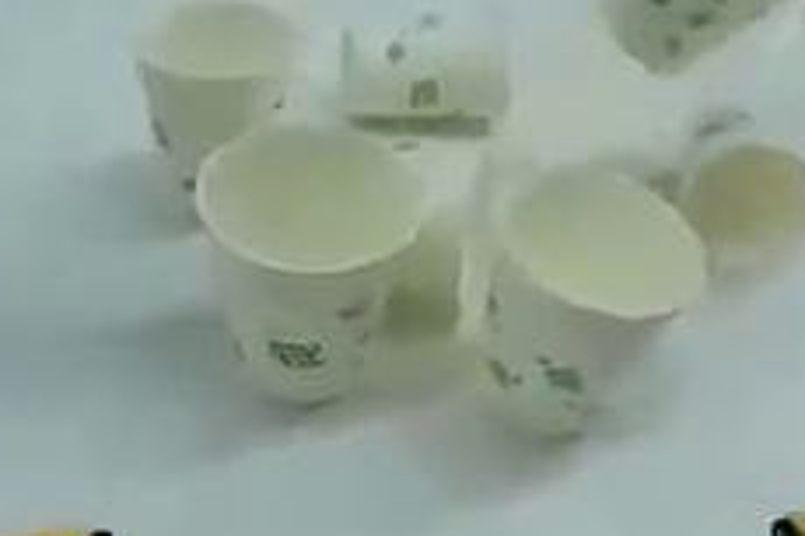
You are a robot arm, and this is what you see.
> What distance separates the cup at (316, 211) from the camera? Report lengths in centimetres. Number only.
24.1
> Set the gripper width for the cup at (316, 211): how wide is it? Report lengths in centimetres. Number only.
6.2
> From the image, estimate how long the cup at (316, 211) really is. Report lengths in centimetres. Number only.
9.1
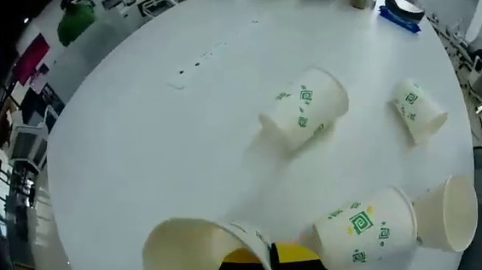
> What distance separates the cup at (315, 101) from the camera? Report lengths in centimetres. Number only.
16.7
